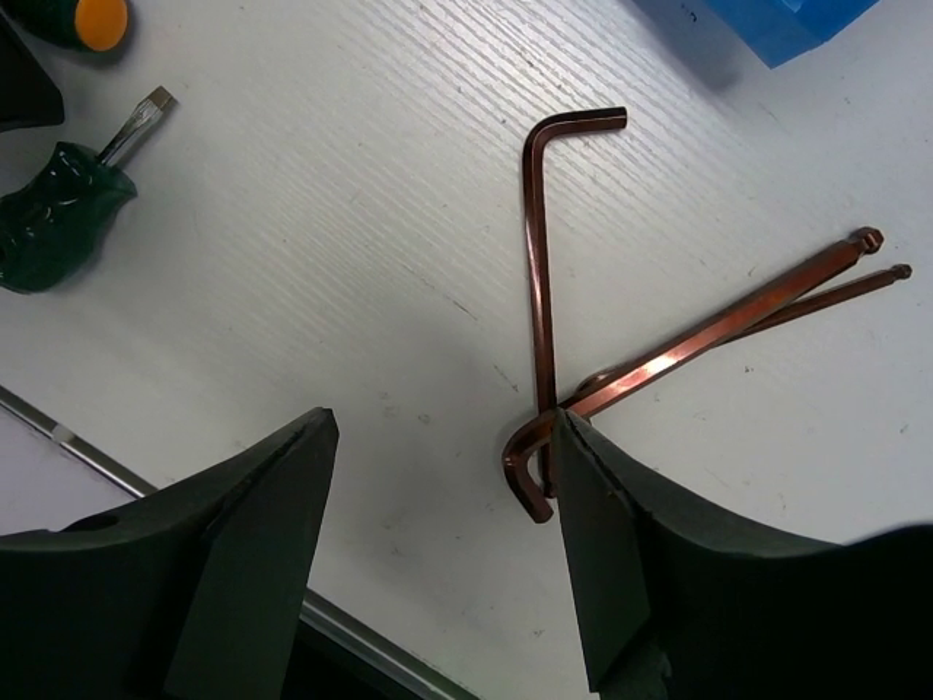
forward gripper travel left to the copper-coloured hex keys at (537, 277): 8.8 centimeters
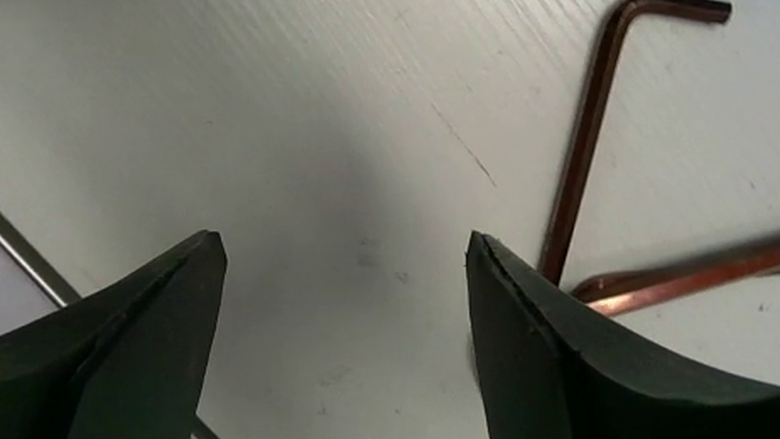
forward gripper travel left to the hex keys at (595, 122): 7.7 centimeters
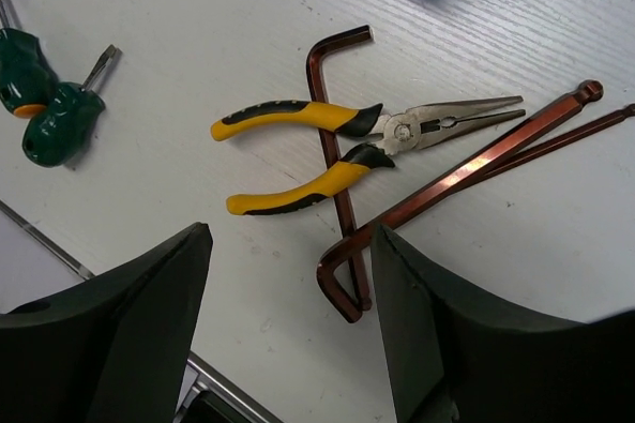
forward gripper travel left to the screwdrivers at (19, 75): 15.1 centimeters
